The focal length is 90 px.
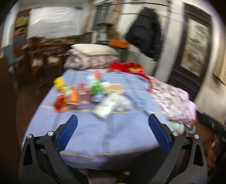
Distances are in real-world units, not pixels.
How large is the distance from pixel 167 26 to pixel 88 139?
5.420 ft

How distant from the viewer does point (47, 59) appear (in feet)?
2.52

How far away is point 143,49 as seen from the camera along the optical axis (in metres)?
0.89

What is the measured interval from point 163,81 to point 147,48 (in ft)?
2.41

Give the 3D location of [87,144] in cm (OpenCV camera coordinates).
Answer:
(-6.2, 13.0, 17.4)

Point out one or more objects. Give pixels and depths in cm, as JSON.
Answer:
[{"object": "colourful wrapper litter", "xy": [72, 96], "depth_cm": 26.4}]

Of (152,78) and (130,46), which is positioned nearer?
(152,78)

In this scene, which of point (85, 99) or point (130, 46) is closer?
point (85, 99)

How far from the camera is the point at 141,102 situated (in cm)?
33.7

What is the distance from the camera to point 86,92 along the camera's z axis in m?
0.27

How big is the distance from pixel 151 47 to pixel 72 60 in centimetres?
108.8

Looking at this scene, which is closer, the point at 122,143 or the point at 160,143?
the point at 160,143

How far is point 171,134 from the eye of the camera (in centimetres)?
6.1

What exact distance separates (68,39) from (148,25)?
9.485ft

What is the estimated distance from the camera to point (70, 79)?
0.41m

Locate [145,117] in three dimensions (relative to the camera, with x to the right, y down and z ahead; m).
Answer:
(0.111, 0.092, 0.279)

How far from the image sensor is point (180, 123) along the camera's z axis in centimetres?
48.1

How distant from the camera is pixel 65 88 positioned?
29.8 centimetres
